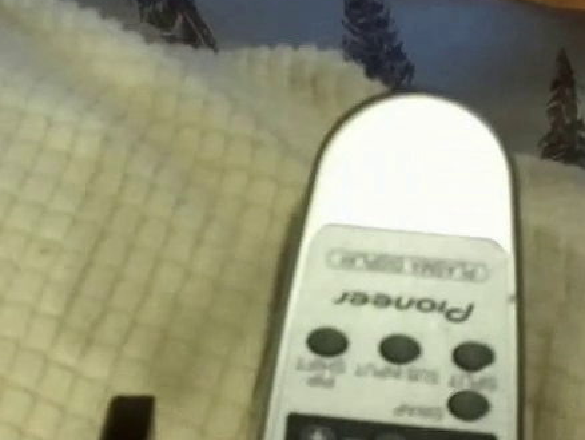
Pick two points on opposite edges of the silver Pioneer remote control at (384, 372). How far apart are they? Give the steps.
Real size: about 4.4 cm
Endpoints: (263, 372), (520, 372)
Size in pixels = 520 - 263 = 257 px
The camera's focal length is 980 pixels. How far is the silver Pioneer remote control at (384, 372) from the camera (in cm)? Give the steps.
Depth = focal length * real size / size in pixels = 980 * 4.4 / 257 = 16.8 cm
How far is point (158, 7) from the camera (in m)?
0.882
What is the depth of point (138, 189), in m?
0.212
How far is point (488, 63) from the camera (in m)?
0.846
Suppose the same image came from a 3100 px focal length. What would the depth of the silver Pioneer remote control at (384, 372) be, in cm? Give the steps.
Depth = focal length * real size / size in pixels = 3100 * 4.4 / 257 = 53.1 cm
